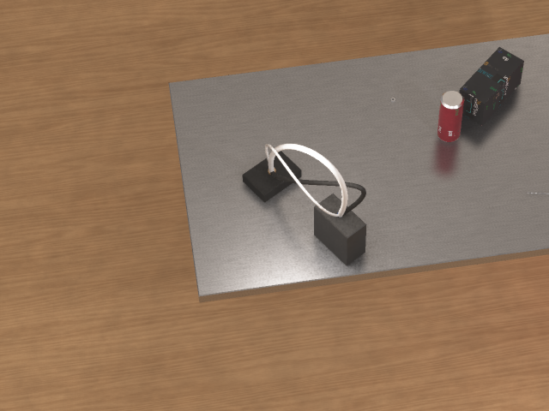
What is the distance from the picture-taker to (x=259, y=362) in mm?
4171

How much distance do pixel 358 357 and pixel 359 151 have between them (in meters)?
0.692

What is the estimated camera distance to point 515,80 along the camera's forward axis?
12.379ft

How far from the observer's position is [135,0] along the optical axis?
4.894m

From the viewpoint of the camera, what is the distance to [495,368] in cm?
414.4

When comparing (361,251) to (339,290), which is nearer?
(361,251)

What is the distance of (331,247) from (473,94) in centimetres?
50.2

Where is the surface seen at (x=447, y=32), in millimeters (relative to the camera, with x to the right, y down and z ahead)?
(515, -515, 4790)

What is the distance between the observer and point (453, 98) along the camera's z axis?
3.630 m

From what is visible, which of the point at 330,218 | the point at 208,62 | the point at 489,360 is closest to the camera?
the point at 330,218

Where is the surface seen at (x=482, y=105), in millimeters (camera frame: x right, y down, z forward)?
(478, -229, 3691)

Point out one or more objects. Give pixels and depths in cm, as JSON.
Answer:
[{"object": "box", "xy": [491, 86], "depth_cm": 370.7}]

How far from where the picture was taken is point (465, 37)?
15.679 ft

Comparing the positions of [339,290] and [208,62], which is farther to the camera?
[208,62]

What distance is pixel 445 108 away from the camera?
362.4cm

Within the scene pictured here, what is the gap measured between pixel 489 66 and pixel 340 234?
596mm

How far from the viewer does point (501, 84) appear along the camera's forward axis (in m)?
3.709

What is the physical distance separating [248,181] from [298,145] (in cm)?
32.5
